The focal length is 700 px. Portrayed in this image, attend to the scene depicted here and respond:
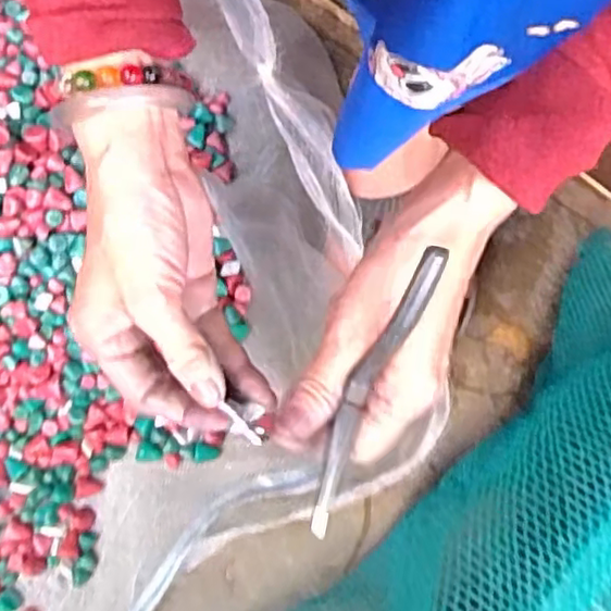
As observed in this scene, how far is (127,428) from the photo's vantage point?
0.463 meters

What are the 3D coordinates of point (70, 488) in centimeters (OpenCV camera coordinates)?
(-15.3, 11.7, 46.1)

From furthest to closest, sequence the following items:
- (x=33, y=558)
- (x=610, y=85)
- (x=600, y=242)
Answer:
1. (x=33, y=558)
2. (x=600, y=242)
3. (x=610, y=85)

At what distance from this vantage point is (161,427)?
0.463m

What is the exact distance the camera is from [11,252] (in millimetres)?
435

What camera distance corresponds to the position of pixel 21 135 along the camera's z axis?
43.7cm

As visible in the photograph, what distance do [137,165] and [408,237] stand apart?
11.6 cm

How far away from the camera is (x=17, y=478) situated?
1.498 ft

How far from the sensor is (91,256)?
0.290 meters

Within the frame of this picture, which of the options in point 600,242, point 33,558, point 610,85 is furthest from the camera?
point 33,558

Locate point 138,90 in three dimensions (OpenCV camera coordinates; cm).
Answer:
(-7.1, -9.1, 28.4)

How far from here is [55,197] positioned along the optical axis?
16.76 inches

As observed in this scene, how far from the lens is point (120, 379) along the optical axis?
0.312 metres

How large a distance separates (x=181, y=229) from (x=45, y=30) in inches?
3.99

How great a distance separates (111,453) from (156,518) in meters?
0.050

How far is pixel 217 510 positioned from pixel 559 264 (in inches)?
10.93

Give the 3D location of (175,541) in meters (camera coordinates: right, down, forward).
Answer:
(-0.081, 0.144, 0.446)

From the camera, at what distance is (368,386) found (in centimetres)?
31.2

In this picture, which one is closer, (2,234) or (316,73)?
(2,234)

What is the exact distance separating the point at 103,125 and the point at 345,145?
105mm

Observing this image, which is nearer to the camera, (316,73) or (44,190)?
(44,190)

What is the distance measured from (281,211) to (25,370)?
0.192 metres

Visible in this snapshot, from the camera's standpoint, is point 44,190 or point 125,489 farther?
point 125,489
